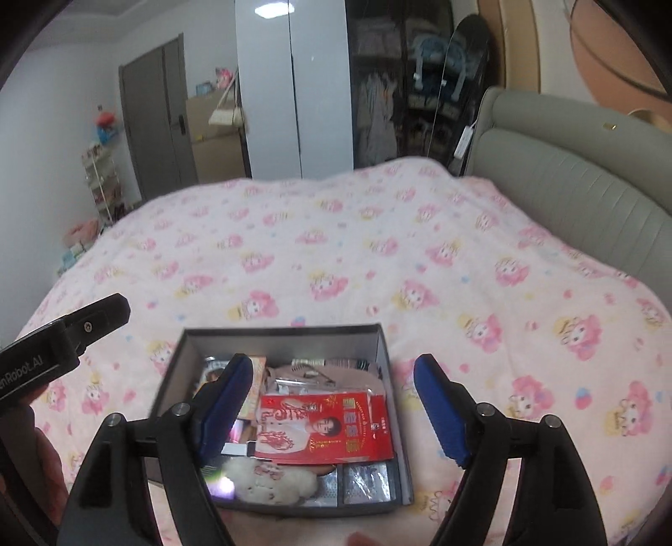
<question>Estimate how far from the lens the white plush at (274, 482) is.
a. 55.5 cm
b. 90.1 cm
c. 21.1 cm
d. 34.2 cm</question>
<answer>c</answer>
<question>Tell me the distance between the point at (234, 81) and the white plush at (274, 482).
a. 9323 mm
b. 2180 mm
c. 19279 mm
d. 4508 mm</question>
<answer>b</answer>
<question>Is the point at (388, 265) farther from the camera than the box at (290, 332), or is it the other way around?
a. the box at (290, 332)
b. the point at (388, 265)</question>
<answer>b</answer>
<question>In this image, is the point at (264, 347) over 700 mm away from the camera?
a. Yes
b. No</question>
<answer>b</answer>
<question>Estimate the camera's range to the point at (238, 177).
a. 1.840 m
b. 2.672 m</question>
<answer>a</answer>
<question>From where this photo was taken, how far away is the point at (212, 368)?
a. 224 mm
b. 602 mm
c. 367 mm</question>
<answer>c</answer>
